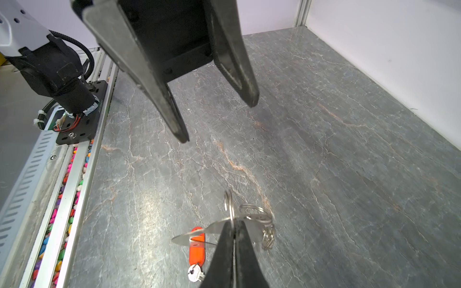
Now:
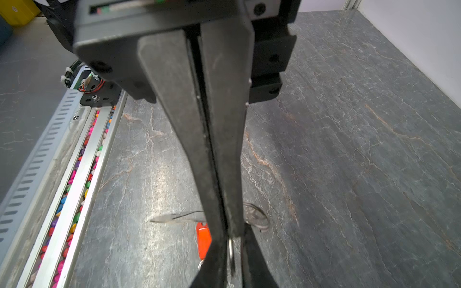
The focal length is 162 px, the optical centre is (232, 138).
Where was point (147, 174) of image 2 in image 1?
[130, 198]
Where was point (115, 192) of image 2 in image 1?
[100, 221]
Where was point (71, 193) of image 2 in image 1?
[54, 231]
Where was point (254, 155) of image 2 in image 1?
[229, 162]
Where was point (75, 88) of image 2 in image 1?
[49, 129]
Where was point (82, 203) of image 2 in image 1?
[66, 239]
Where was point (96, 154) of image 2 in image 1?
[77, 189]
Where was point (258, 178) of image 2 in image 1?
[235, 182]
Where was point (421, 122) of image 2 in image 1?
[364, 111]
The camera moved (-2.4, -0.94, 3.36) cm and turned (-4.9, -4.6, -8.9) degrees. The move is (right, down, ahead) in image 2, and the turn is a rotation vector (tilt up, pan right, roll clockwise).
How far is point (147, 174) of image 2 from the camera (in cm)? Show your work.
Same point in image 1: (130, 198)
Lens distortion: small
Without the rotation = (130, 198) rotated by (4.9, 4.6, 8.9) degrees = (143, 166)
Disparity in y = 166 − 174 = -8 px, too small to triangulate
Depth ≈ 26.6 cm
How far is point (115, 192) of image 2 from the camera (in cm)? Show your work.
Same point in image 1: (100, 221)
Lens distortion: small, but non-square pixels can throw off triangulation
Depth ≈ 25.2 cm
